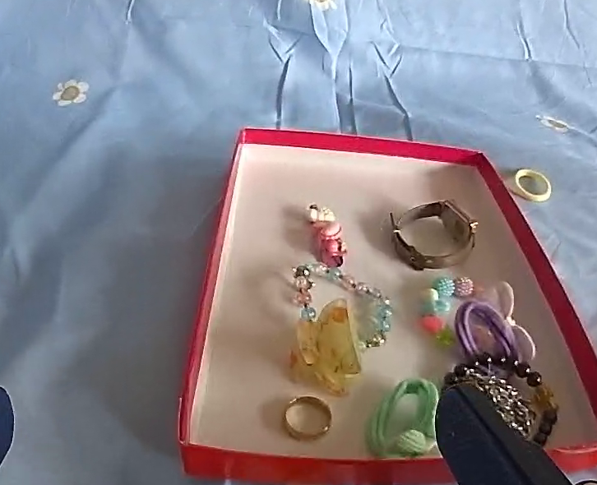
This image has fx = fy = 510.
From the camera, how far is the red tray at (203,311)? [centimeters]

Looking through the camera, the red tray at (203,311) is about 24.6 cm away.

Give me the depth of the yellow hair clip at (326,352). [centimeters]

The yellow hair clip at (326,352) appears at a camera distance of 23.4 cm.

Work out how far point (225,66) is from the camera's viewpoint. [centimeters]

The range from the camera to point (225,66) is 56.7 cm.

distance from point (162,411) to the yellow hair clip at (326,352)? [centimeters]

The distance separating point (162,411) and the yellow hair clip at (326,352) is roughly 8.4 cm.

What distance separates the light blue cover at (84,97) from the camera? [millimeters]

The distance from the camera to the light blue cover at (84,97) is 546 mm.

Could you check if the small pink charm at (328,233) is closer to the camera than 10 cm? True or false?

false

